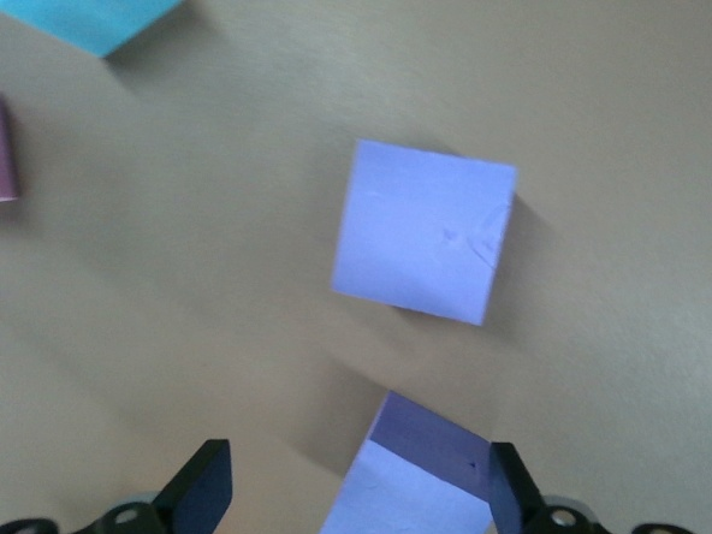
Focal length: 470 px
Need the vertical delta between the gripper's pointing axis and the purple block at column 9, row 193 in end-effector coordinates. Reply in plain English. About 11.1 cm up.
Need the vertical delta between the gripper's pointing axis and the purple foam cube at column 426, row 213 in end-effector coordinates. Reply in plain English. About 9.1 cm up.
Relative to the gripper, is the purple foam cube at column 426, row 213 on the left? No
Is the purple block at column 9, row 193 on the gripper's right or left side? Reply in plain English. I'd say left.
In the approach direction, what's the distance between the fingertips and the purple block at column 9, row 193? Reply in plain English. 11.5 cm or so.
